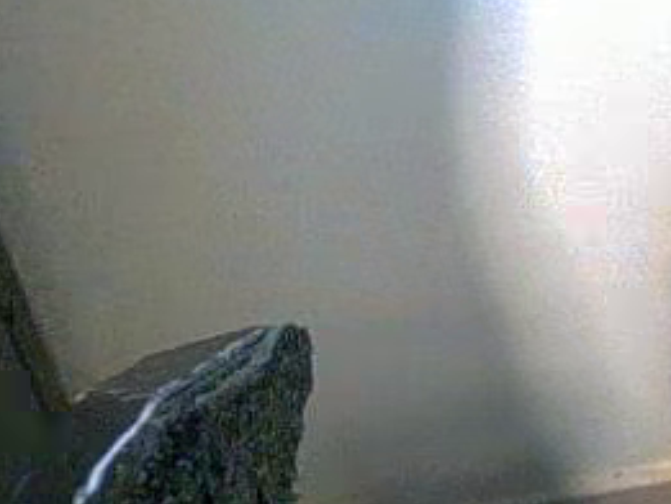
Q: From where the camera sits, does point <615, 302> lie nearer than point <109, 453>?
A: Nope.
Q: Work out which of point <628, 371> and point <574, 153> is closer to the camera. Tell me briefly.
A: Between point <574, 153> and point <628, 371>, the nearer to the camera turns out to be point <574, 153>.
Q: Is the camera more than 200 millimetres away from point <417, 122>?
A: Yep.
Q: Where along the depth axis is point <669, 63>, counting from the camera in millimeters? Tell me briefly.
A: Relative to the camera, point <669, 63> sits at a depth of 511 millimetres.
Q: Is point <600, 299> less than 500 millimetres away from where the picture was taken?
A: Nope.
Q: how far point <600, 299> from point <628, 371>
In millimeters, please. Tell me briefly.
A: Measured point to point, point <600, 299> and point <628, 371> are 90 millimetres apart.
